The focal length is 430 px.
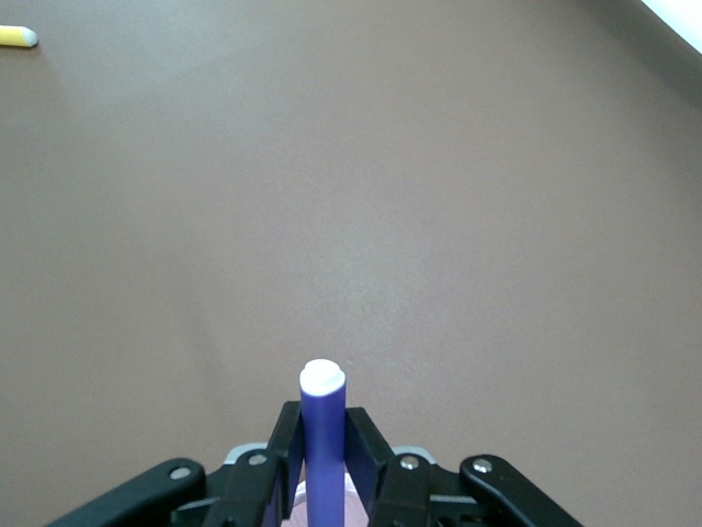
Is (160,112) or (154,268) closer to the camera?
(154,268)

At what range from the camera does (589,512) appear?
28.5 cm

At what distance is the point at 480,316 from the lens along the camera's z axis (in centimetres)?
32.9

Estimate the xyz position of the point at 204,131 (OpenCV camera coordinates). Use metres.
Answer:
(-0.134, -0.123, 0.379)

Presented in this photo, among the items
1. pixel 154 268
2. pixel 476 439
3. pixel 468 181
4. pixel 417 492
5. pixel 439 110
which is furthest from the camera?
pixel 439 110

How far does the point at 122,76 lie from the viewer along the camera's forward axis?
1.304 feet

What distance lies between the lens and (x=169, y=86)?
395mm

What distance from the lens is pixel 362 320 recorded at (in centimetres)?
32.5

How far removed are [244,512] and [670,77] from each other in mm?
524

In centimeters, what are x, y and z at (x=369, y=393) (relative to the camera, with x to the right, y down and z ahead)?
(1.1, 9.0, 30.7)

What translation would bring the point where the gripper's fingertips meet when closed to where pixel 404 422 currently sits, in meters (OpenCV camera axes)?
(0.046, 0.047, 0.137)

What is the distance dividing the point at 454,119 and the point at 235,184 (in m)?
0.208

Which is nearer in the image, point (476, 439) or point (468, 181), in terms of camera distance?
point (476, 439)

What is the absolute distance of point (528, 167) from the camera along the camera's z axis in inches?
14.82

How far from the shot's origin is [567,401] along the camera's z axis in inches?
12.16

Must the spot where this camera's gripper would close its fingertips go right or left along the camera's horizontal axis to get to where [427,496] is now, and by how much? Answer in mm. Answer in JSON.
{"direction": "right", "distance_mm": 27}

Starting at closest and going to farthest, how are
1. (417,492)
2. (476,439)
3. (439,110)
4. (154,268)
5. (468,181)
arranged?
(417,492), (476,439), (154,268), (468,181), (439,110)

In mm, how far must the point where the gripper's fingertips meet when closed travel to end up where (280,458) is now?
44

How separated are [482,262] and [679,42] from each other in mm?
332

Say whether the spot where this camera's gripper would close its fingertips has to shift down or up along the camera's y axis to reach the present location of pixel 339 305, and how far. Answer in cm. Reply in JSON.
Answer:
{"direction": "up", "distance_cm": 3.3}

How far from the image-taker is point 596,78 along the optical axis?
0.413 m

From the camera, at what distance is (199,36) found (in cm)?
41.7

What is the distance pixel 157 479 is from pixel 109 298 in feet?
0.853

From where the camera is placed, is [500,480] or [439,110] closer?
[500,480]

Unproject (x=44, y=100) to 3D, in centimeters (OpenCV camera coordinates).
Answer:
(-28.4, -15.3, 38.6)

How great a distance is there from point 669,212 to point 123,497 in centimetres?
43.4

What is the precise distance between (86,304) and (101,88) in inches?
8.24
